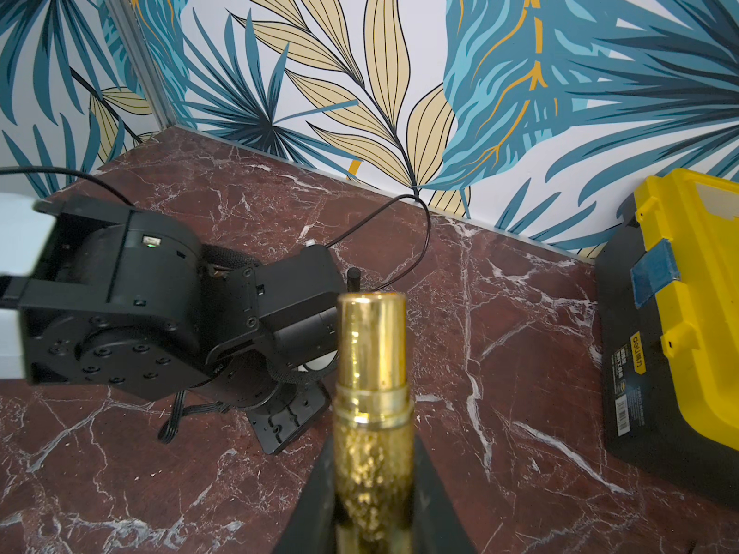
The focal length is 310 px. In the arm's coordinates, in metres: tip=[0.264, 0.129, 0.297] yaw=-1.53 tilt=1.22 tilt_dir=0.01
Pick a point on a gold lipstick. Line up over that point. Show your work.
Gold lipstick: pixel (372, 345)
Spot straight below the gripper: (372, 450)
Error right in the picture ≈ -0.003 m
Error up in the picture ≈ 0.009 m
Picture right, in the arm's axes = (cos(yaw), sin(yaw)) = (cos(-1.53), sin(-1.53)) = (0.041, -0.999)
Picture up, in the arm's axes = (-sin(yaw), cos(yaw)) = (0.999, 0.041)
Move = error right × picture right + error up × picture up = -0.003 × (0.041, -0.999) + 0.009 × (0.999, 0.041) = (0.009, 0.003) m
Goal = tip + move = (0.264, 0.129) + (0.009, 0.003) = (0.273, 0.132) m
Distance to move = √(0.009² + 0.003²) = 0.009 m
Lined up before moving (within 0.02 m)? 0.009 < 0.02, so yes
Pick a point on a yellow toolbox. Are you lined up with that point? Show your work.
Yellow toolbox: pixel (711, 307)
Spot straight below the gripper: (372, 450)
Error right in the picture ≈ 0.326 m
Error up in the picture ≈ 0.151 m
Picture right, in the arm's axes = (cos(yaw), sin(yaw)) = (cos(-1.53), sin(-1.53)) = (0.041, -0.999)
Picture up, in the arm's axes = (-sin(yaw), cos(yaw)) = (0.999, 0.041)
Move = error right × picture right + error up × picture up = 0.326 × (0.041, -0.999) + 0.151 × (0.999, 0.041) = (0.164, -0.319) m
Goal = tip + move = (0.264, 0.129) + (0.164, -0.319) = (0.428, -0.190) m
Distance to move = √(0.164² + (-0.319)²) = 0.359 m
Lined up (within 0.02 m)? 0.359 ≥ 0.02, so no
